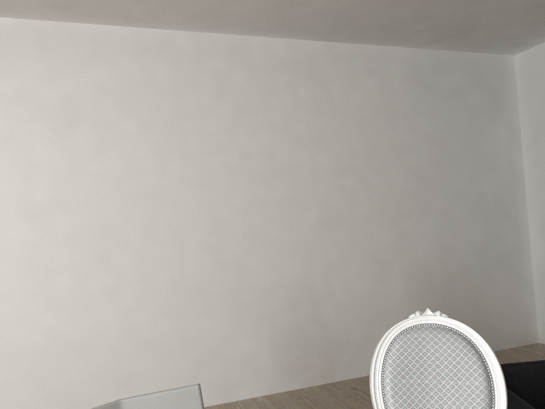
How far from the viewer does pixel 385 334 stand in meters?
1.37

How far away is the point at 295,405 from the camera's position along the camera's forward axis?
2.87 metres

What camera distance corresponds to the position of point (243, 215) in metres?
3.08

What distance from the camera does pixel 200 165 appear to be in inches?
118

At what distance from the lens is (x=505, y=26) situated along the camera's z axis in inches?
130

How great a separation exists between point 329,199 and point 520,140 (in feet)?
6.03

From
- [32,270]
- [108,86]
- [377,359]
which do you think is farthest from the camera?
[108,86]

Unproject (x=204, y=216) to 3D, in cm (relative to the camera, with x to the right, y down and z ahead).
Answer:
(-43, 8, 299)

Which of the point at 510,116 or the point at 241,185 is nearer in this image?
the point at 241,185

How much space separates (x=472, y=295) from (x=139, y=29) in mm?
3062

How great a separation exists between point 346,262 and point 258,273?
645mm

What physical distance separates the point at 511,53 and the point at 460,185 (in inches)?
47.9

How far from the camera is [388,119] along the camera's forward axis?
11.5 ft

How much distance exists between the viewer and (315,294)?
127 inches

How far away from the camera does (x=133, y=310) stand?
2822 millimetres

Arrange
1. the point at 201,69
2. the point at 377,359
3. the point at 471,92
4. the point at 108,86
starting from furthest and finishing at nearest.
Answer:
the point at 471,92, the point at 201,69, the point at 108,86, the point at 377,359

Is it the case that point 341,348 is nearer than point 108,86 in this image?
No

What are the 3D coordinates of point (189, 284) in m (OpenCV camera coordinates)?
(-0.52, 0.50, 2.94)

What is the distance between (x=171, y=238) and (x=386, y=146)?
1.68 m

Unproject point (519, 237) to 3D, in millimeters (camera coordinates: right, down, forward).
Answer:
(2006, 271, 3839)

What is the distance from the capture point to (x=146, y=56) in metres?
2.93

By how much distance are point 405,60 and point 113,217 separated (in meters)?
2.40

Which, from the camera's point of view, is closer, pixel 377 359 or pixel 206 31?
pixel 377 359
